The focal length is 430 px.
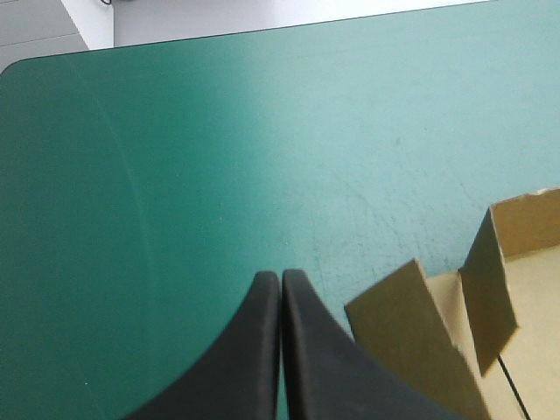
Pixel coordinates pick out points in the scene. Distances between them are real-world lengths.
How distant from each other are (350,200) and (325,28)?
251 mm

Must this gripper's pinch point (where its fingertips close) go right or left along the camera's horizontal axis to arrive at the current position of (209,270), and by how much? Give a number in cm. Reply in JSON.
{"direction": "left", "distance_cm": 6.4}

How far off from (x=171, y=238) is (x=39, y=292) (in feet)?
0.415

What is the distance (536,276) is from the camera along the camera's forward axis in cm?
38.8

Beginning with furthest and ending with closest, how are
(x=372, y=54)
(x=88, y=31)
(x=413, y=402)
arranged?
1. (x=88, y=31)
2. (x=372, y=54)
3. (x=413, y=402)

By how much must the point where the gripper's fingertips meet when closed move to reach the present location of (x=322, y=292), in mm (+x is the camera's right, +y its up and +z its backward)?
(40, -63, -272)

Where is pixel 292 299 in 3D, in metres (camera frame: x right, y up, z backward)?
(0.004, -0.025, -0.097)

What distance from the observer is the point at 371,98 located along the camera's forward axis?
0.501 meters

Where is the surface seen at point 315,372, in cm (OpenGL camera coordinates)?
(0.6, -3.0, -7.0)

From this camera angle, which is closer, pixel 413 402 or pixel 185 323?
pixel 413 402

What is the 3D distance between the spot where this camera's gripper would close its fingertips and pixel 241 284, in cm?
28.6

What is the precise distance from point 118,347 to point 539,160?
444 millimetres

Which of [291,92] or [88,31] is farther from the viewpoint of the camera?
[88,31]

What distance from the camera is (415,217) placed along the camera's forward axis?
0.424 metres

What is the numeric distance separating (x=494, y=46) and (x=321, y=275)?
36.1 cm

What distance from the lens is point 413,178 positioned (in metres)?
0.446

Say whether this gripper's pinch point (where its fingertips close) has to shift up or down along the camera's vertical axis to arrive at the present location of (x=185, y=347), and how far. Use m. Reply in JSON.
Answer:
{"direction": "down", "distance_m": 0.105}

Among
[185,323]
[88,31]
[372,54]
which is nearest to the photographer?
[185,323]

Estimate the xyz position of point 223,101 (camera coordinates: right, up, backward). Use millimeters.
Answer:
(-62, 102, -507)

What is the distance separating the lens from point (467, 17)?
558 mm

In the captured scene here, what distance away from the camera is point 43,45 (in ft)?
3.885

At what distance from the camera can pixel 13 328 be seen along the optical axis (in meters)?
0.390

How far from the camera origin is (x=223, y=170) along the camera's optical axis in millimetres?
461

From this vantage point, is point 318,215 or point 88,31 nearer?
point 318,215

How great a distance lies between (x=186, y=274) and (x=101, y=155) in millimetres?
174

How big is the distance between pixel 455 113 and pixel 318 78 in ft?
0.527

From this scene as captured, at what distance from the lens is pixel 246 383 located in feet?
0.221
